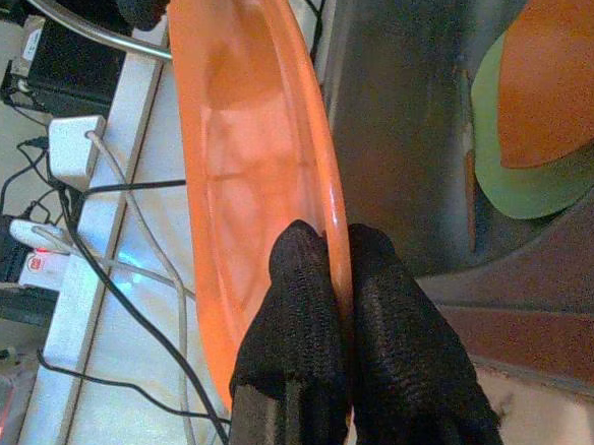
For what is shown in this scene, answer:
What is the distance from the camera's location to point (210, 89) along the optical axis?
0.205 m

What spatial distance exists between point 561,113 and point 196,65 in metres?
0.239

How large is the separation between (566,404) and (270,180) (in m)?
0.122

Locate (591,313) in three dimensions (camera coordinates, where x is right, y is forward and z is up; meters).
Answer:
(0.076, 0.105, -0.024)

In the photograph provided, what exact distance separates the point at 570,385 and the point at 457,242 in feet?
1.061

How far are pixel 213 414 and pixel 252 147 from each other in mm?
318

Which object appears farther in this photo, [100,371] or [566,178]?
[100,371]

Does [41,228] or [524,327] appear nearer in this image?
[524,327]

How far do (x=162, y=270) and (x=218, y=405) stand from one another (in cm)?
15.9

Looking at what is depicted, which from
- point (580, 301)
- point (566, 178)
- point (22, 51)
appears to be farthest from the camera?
point (22, 51)

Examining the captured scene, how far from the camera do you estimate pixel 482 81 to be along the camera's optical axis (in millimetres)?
430

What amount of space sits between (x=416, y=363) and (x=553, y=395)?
83 mm

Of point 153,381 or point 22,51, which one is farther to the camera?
point 22,51

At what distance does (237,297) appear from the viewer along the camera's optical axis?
213 mm

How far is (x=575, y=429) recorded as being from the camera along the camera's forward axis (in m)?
0.110

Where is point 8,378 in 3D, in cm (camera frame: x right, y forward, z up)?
(-27.1, 38.6, -14.7)

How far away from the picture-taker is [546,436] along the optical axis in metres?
0.118

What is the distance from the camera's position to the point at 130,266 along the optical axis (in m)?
0.455

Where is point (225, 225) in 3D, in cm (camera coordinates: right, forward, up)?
(-3.8, 21.7, -0.2)

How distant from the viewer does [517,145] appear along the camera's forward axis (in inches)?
12.15

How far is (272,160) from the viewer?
164 mm

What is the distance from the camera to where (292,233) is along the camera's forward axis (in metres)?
0.086

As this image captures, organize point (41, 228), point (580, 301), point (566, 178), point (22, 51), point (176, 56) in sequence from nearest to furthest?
point (580, 301)
point (176, 56)
point (566, 178)
point (41, 228)
point (22, 51)
